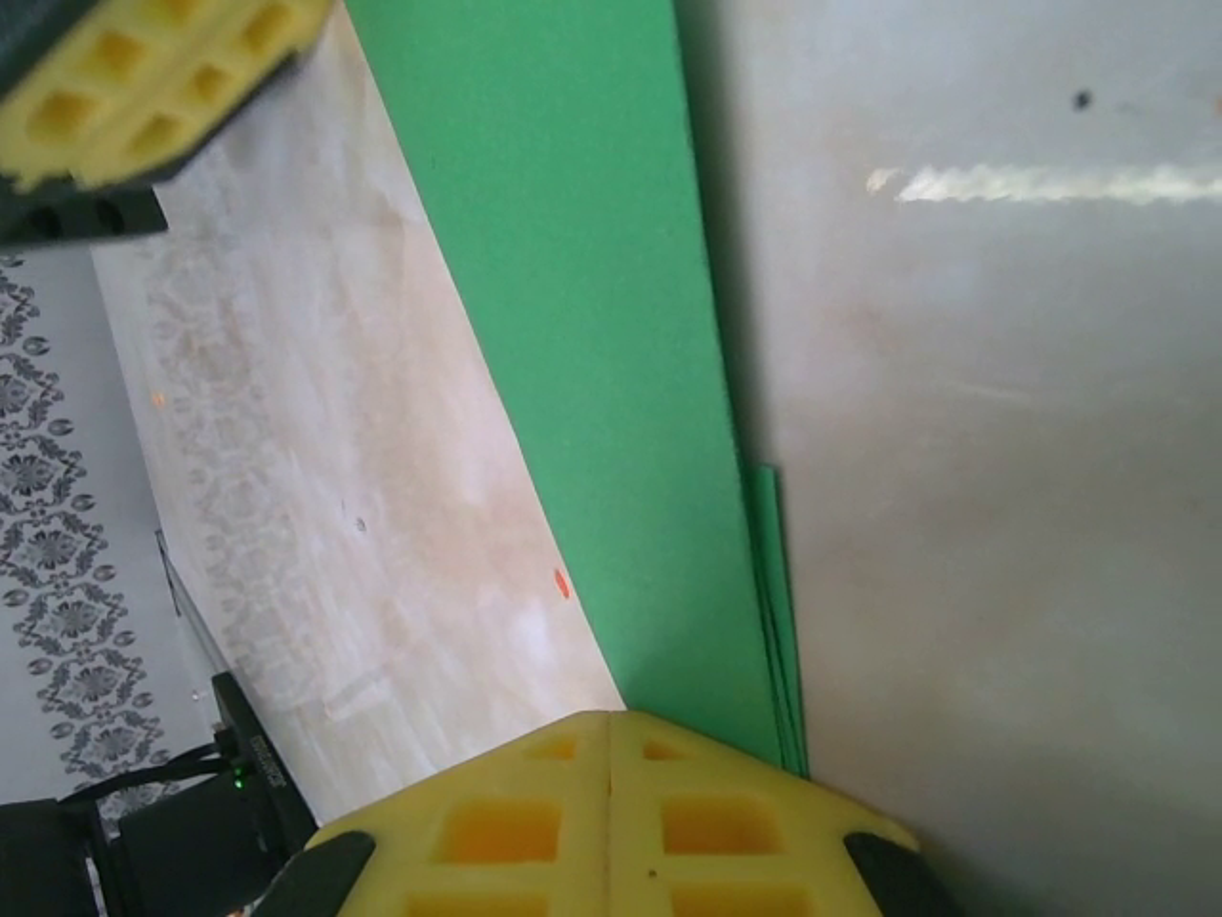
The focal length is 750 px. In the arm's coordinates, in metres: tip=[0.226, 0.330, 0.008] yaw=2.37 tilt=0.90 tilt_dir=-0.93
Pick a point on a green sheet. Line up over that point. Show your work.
Green sheet: at (541, 113)
Spot straight below the gripper: (643, 735)
Offset right in the image ≈ -0.008 m
Offset up in the image ≈ 0.073 m
Image right, in the arm's axes = (cos(yaw), sin(yaw)) = (cos(2.37), sin(2.37)) = (-0.717, 0.697)
Image up, in the arm's axes = (-sin(yaw), cos(yaw)) = (-0.697, -0.717)
Move = offset right · image right + offset up · image up = -0.008 · (-0.717, 0.697) + 0.073 · (-0.697, -0.717) = (-0.045, -0.058) m
Goal = tip + move = (0.226, 0.330) + (-0.045, -0.058) = (0.181, 0.272) m
Length of the move = √((-0.045)² + (-0.058)²) = 0.073 m
Lined up to begin with (within 0.02 m)? 0.073 ≥ 0.02, so no
